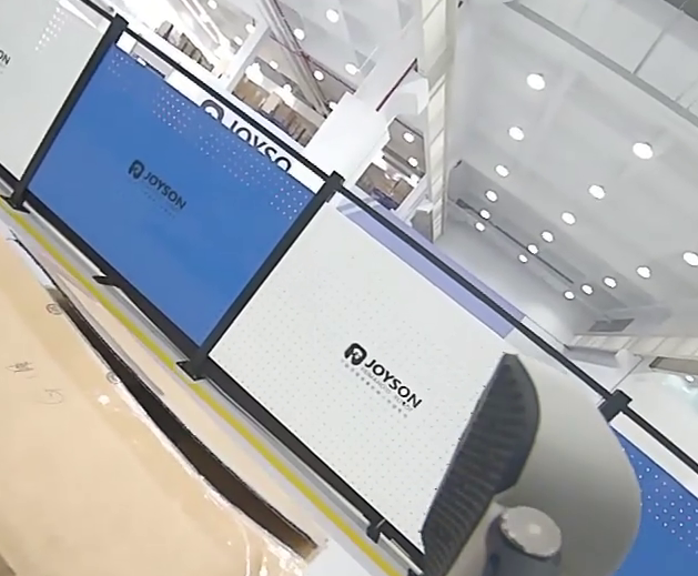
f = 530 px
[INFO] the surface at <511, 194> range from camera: 335 in
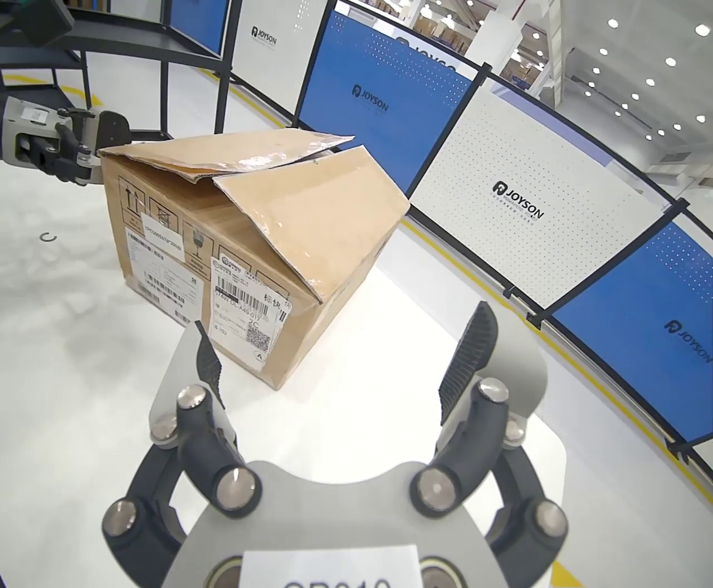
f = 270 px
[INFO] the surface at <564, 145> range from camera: 64 in
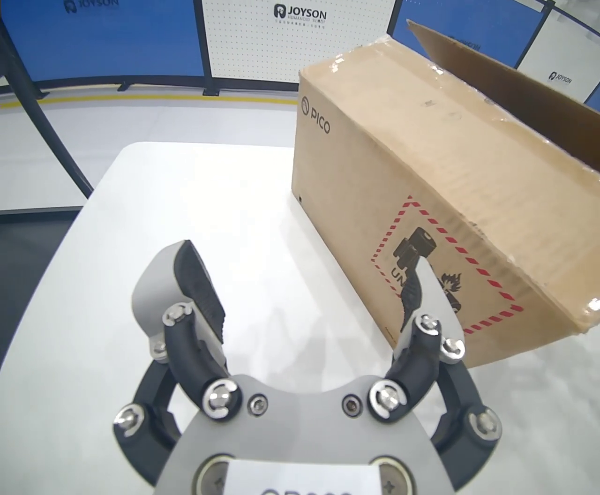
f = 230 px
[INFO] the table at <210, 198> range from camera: 13 in
